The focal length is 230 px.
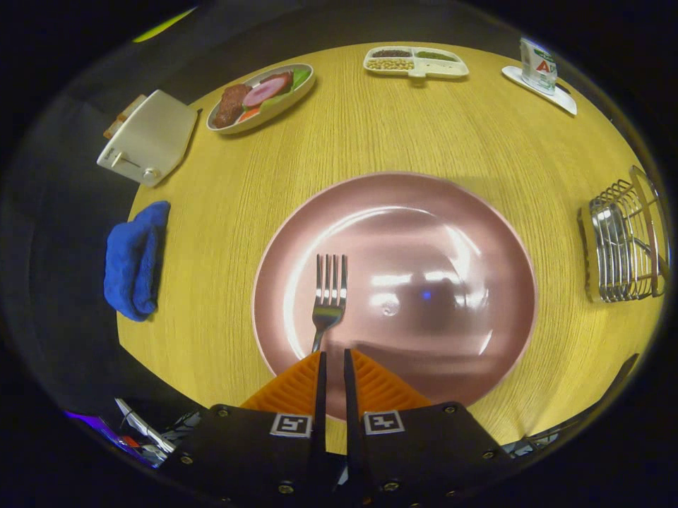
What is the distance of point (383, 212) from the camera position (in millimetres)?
166

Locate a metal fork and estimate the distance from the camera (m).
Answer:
[329, 293], 0.169 m

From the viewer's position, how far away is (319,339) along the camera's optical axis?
0.527 ft

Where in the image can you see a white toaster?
(149, 137)

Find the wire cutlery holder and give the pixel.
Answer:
[626,240]

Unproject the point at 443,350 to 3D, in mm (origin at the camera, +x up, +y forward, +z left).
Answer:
(-75, 135, -72)

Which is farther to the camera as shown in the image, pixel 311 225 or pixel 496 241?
pixel 311 225

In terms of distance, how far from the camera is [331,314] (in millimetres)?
165

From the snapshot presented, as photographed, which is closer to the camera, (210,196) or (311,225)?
(311,225)

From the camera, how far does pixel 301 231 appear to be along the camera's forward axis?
173mm

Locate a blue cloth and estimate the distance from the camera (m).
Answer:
[135,261], 0.222 m

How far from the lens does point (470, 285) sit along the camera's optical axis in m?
0.14

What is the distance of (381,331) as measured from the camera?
153 millimetres

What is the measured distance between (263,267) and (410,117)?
0.736 ft

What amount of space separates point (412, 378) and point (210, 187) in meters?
0.32

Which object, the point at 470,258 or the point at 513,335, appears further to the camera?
the point at 470,258

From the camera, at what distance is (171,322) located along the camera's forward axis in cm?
23.0

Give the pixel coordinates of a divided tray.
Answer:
[415,62]

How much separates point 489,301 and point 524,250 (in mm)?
46

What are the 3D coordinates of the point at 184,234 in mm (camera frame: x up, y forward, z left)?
(31, 254, 201)

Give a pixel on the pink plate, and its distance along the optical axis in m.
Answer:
(442, 212), 0.150 m

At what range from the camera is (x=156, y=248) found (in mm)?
252

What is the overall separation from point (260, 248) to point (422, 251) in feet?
0.46
